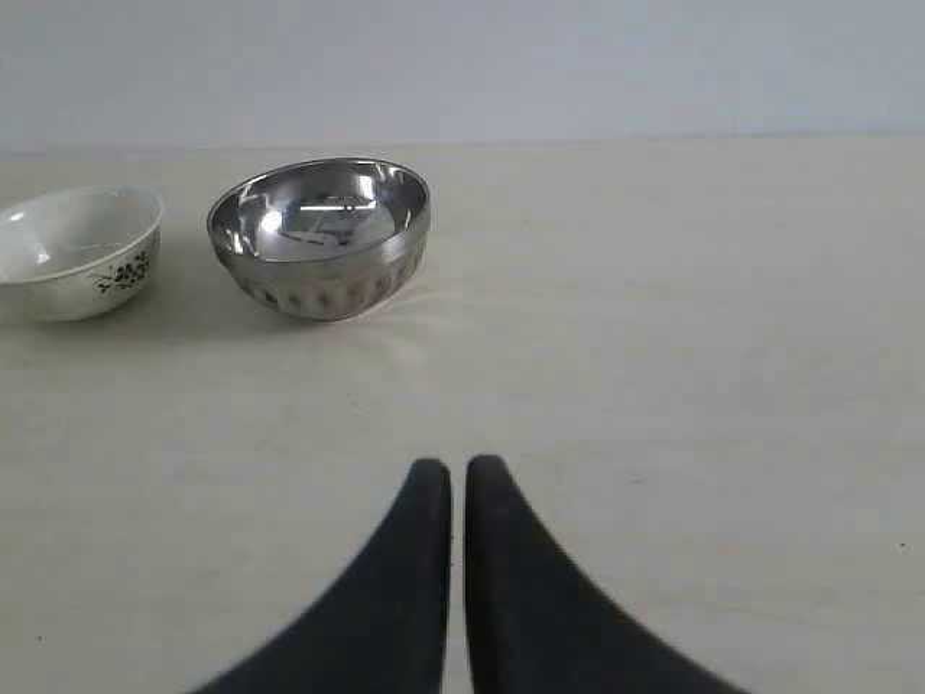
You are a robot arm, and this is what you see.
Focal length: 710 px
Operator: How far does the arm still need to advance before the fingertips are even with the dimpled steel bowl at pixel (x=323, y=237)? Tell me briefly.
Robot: That'd be 14.3 inches.
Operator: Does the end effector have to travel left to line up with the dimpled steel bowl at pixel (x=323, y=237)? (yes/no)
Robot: yes
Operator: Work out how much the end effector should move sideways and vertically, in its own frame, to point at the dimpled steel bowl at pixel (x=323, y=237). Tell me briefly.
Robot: It's 3.4 inches to the left and 1.7 inches down.
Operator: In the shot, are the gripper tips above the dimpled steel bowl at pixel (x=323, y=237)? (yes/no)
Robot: No.
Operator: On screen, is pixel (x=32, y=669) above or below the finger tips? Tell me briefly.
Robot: In the picture, pixel (x=32, y=669) is below the finger tips.
